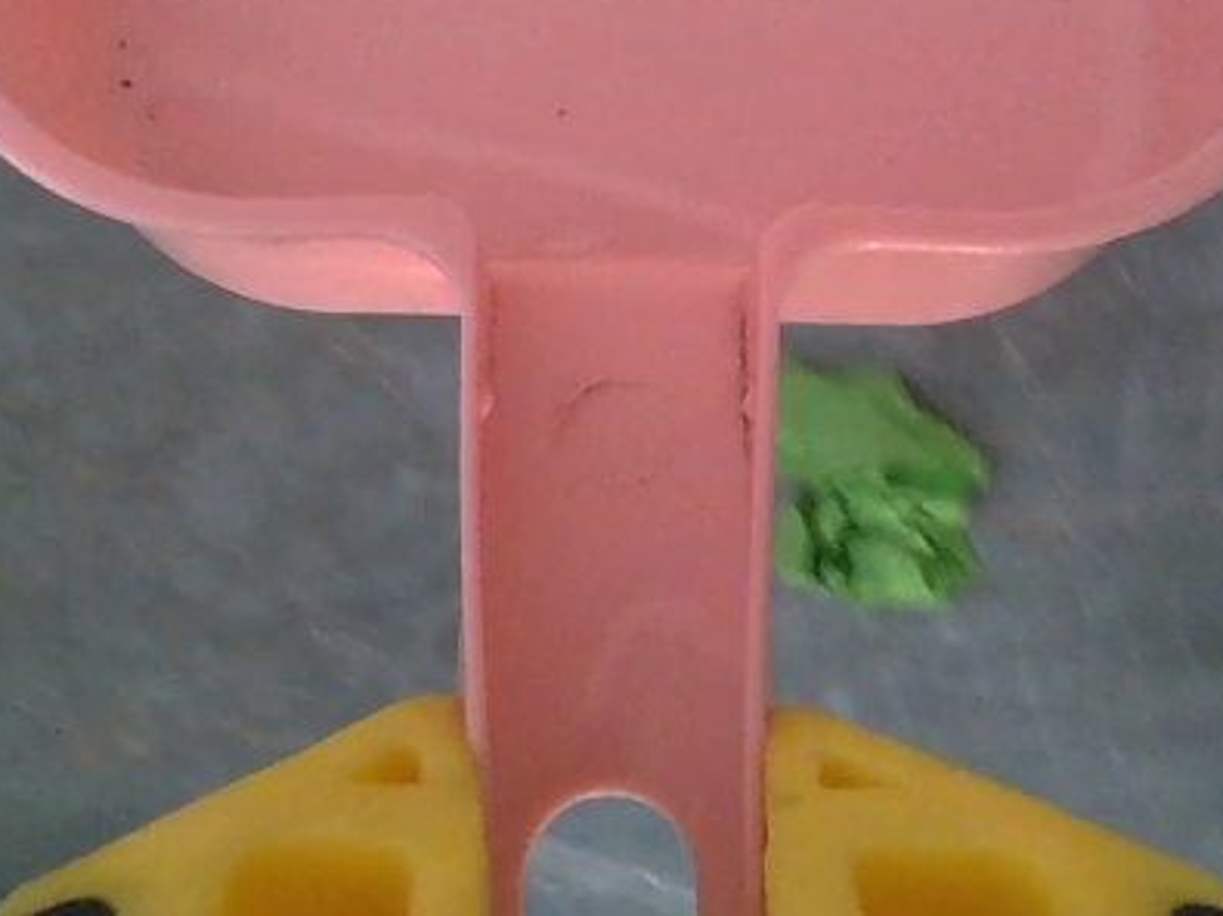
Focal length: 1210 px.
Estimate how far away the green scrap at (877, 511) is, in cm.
30.9
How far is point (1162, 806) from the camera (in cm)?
28.5
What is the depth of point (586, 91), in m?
0.137
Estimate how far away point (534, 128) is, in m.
0.135
